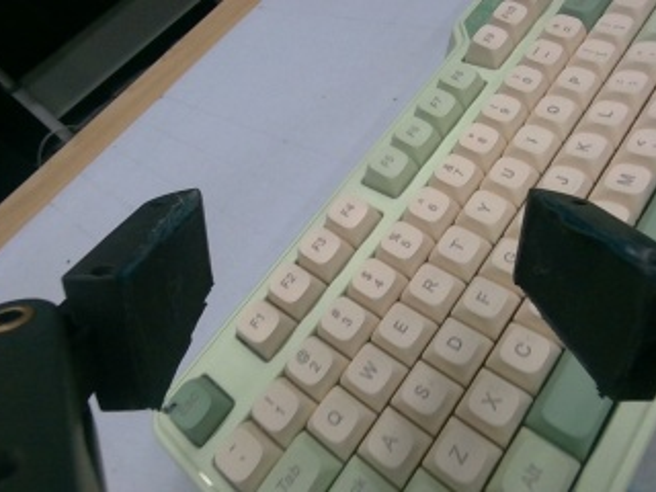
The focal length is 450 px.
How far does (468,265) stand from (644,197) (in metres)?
0.066

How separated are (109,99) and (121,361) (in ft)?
5.544

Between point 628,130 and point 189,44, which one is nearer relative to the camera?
point 628,130

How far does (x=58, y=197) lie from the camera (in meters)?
0.339

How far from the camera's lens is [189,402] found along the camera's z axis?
16.0 cm

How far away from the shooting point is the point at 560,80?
0.619ft

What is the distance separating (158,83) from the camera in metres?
0.418

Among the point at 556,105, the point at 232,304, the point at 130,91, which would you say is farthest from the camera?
the point at 130,91

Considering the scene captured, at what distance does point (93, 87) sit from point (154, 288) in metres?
1.667

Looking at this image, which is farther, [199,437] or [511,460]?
[199,437]

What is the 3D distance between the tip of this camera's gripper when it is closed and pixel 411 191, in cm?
8.7

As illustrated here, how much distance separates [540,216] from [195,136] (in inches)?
10.89

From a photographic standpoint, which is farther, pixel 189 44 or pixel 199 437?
pixel 189 44

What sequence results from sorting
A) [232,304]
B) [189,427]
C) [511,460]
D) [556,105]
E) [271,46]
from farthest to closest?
[271,46]
[232,304]
[556,105]
[189,427]
[511,460]

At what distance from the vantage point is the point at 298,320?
0.567ft

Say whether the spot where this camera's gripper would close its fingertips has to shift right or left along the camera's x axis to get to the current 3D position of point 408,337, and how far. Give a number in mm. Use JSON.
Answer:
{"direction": "right", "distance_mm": 20}

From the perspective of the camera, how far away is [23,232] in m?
0.330

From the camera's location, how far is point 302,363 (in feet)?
0.514

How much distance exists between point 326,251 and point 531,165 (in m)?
0.089

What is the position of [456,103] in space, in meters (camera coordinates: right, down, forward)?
(0.058, -0.064, 0.198)

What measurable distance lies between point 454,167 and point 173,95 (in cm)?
26.9

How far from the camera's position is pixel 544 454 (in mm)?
123

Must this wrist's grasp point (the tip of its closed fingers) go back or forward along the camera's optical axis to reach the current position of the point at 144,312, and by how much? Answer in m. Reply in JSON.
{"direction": "back", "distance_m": 0.031}

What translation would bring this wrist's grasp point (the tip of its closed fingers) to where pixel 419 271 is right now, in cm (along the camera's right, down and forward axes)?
(2.6, 1.4, 5.6)

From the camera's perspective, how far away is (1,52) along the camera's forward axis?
4.222ft

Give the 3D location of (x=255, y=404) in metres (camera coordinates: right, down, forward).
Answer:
(-0.025, 0.055, 0.154)

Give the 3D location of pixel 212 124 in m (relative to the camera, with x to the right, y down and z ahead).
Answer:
(-0.083, -0.088, 0.322)
